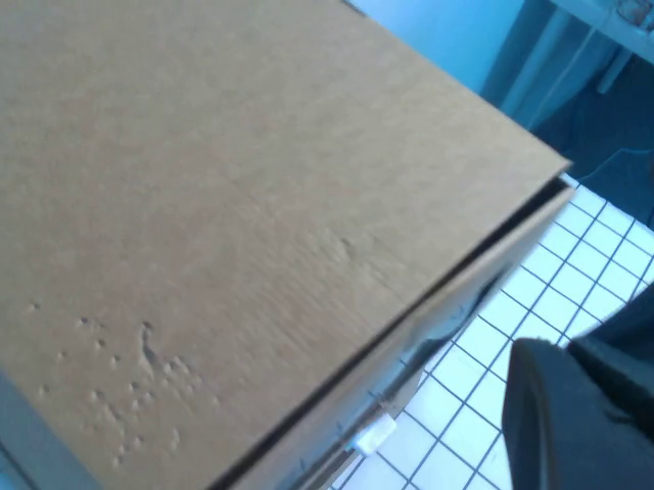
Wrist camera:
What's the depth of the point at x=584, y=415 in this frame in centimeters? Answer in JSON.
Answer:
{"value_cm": 8.7}
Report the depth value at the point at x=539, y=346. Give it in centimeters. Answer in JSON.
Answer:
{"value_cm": 11.3}
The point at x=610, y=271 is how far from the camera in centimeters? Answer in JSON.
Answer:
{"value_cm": 68.9}
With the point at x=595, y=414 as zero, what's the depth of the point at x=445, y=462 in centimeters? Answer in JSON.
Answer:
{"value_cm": 43.4}
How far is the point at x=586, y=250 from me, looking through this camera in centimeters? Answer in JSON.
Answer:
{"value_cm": 70.2}
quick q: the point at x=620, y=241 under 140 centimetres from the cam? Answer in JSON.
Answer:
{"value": true}
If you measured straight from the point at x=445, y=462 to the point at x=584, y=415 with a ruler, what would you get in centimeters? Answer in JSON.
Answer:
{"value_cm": 46.5}
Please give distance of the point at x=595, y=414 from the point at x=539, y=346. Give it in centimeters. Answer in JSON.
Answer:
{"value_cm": 2.6}
